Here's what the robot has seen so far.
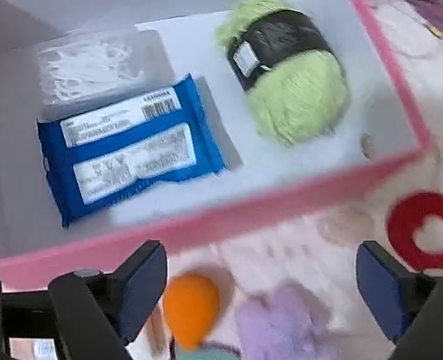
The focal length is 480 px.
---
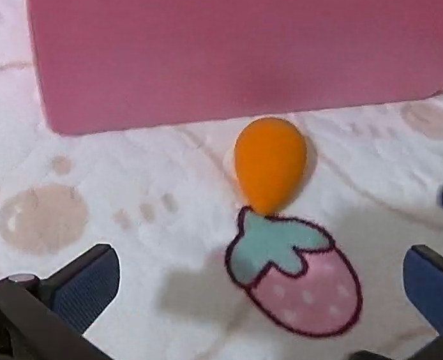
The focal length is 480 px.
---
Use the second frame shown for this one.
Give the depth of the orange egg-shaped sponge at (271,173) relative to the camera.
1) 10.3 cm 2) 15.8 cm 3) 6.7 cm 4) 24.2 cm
4)
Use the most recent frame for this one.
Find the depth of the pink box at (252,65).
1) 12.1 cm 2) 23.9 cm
2)
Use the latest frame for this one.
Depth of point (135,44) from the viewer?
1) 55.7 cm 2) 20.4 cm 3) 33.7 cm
2)
